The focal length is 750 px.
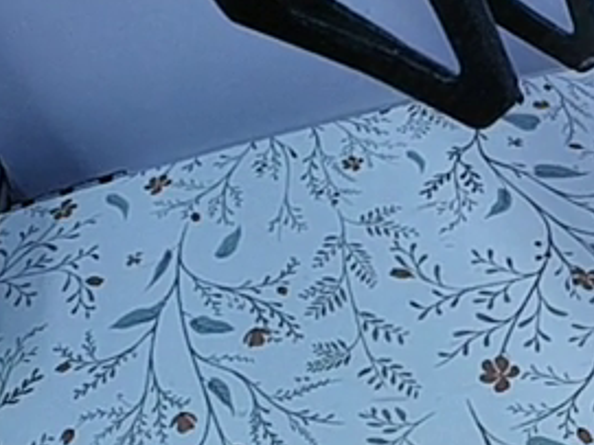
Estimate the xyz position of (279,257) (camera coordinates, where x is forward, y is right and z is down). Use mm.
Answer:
(399, -9, 19)

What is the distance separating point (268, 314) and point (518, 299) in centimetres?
12.3

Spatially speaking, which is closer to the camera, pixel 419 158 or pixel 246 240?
pixel 246 240

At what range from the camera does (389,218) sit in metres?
0.409

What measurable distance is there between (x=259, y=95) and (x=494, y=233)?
0.769ft

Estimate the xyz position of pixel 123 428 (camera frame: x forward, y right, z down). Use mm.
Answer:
(326, -80, 92)

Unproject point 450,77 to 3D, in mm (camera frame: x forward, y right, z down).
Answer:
(184, 38, -37)

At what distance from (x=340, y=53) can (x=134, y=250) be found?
256 mm

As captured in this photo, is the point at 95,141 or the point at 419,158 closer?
the point at 419,158

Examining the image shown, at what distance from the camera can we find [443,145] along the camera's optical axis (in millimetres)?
457

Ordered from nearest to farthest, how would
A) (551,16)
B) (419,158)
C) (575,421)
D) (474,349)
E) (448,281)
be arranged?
(575,421)
(474,349)
(448,281)
(419,158)
(551,16)

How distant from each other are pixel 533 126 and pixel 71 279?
299 millimetres

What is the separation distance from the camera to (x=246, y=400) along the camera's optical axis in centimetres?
32.7

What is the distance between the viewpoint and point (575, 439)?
0.283 metres

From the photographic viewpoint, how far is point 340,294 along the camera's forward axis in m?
0.370

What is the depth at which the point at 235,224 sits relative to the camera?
42.7 cm

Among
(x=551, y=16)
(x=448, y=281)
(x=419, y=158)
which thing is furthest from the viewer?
(x=551, y=16)

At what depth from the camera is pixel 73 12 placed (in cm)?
48.6

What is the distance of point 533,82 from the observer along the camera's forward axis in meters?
0.502

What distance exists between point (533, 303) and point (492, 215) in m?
0.069

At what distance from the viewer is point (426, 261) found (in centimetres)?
38.0

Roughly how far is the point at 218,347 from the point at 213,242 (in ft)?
0.261
